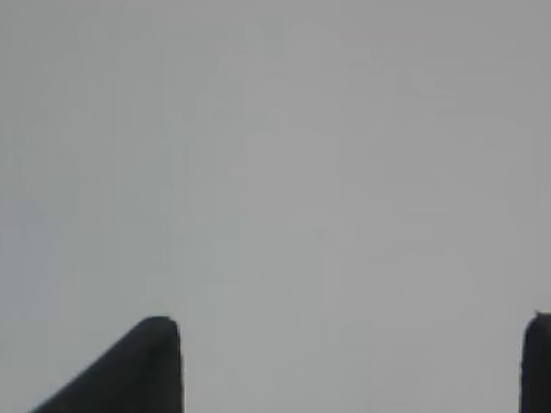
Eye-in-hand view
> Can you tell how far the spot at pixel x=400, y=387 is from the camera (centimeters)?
57.0 centimeters.
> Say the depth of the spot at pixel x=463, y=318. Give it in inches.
21.9 inches.
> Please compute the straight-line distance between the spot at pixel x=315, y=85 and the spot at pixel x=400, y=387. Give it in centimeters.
24.8 centimeters.
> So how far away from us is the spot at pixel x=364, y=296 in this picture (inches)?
21.4 inches.
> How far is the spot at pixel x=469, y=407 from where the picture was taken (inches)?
22.9 inches.
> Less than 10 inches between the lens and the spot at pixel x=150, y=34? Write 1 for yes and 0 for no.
0
